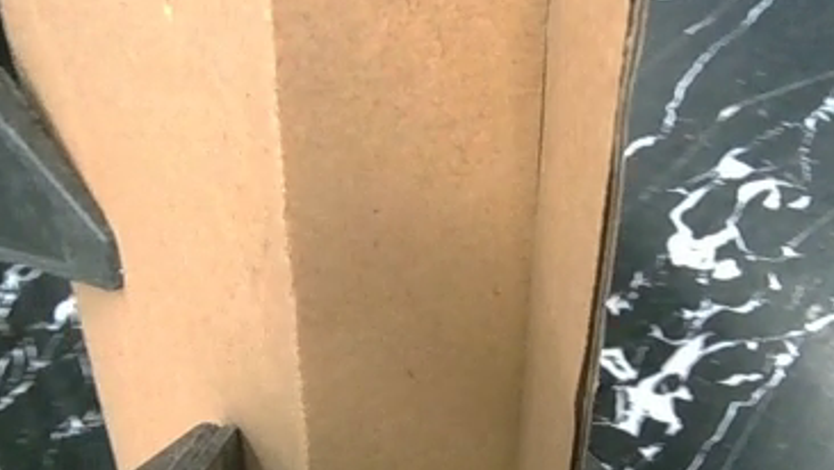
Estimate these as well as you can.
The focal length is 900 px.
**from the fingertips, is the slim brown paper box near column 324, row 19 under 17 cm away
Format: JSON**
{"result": true}

